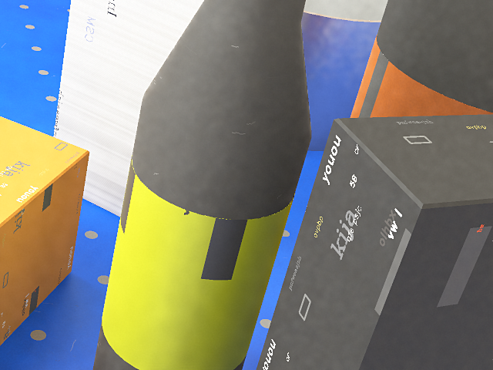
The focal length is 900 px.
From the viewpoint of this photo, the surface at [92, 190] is 49 centimeters away.
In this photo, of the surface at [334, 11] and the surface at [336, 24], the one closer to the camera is the surface at [336, 24].
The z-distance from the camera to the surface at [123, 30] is 44 centimeters.
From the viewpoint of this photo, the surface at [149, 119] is 30 centimeters away.
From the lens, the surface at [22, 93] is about 58 centimeters away.
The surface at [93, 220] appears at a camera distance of 48 centimeters.
